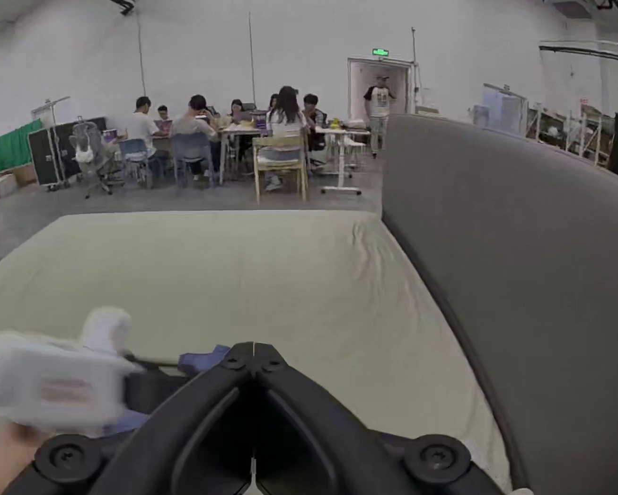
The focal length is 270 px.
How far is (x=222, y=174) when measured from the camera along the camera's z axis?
135.36 inches

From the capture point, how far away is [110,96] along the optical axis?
173.98 inches

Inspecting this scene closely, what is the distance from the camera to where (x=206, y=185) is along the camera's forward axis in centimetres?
339.1

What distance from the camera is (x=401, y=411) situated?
1.560 feet

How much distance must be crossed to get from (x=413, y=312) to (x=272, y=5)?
6.153 metres

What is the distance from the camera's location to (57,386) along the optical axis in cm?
13.5

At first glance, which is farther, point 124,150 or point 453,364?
point 124,150

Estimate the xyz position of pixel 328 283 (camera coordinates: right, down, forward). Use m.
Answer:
(0.062, 0.111, 0.846)

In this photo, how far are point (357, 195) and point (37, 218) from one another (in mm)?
4416

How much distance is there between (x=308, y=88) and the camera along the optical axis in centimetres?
501.6

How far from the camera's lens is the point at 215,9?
12.795 ft

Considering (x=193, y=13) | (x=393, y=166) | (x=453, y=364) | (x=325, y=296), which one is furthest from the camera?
(x=193, y=13)

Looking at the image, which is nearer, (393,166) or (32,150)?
(393,166)

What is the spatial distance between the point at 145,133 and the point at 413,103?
548.0cm

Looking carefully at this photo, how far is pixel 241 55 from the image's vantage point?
4514 millimetres

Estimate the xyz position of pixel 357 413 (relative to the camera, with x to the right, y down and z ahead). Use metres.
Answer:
(0.110, 0.327, 0.473)

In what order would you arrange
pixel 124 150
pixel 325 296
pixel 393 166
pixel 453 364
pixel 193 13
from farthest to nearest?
pixel 193 13
pixel 124 150
pixel 393 166
pixel 325 296
pixel 453 364

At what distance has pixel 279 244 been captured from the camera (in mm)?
1047

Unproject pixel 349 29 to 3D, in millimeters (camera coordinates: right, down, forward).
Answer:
(1102, -4491, 4437)

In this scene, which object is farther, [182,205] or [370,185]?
[370,185]

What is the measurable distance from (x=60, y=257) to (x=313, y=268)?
1.090 m

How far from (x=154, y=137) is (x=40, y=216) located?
213.2cm

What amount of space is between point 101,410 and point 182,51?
6423 mm
